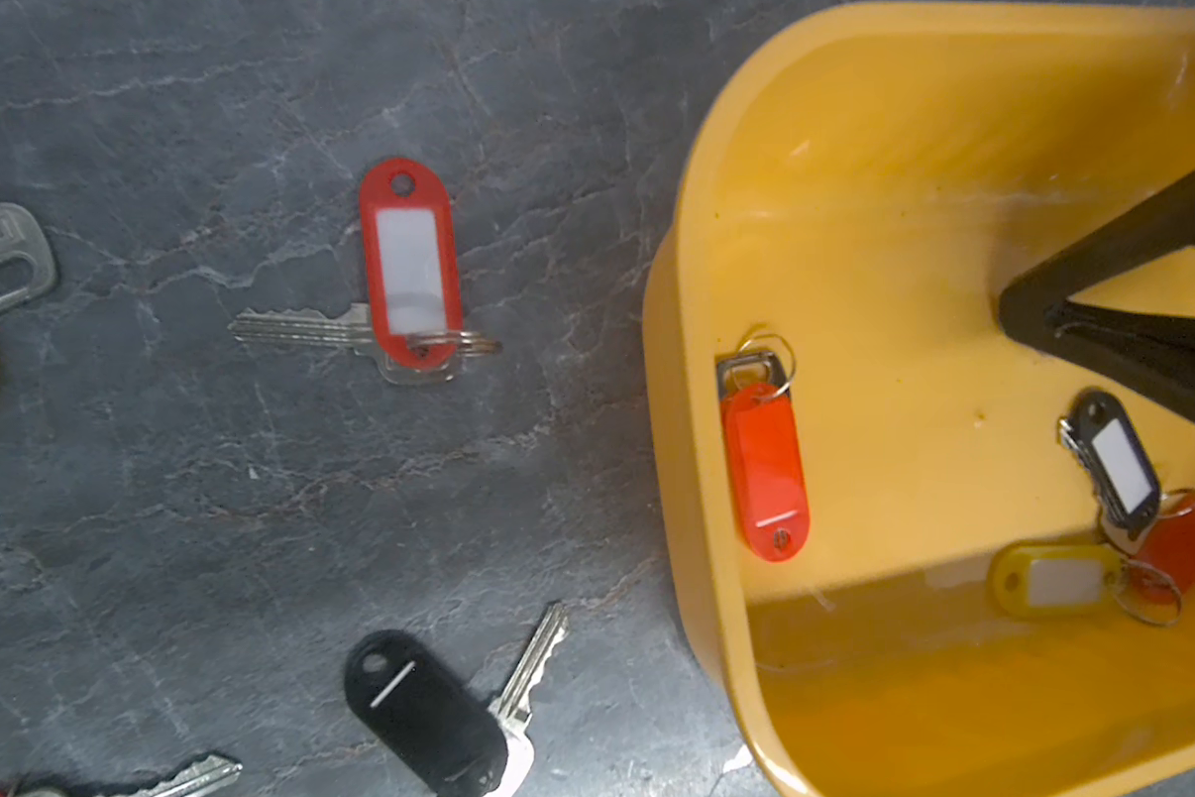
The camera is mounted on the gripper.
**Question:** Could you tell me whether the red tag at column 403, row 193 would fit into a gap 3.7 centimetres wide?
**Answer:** Yes.

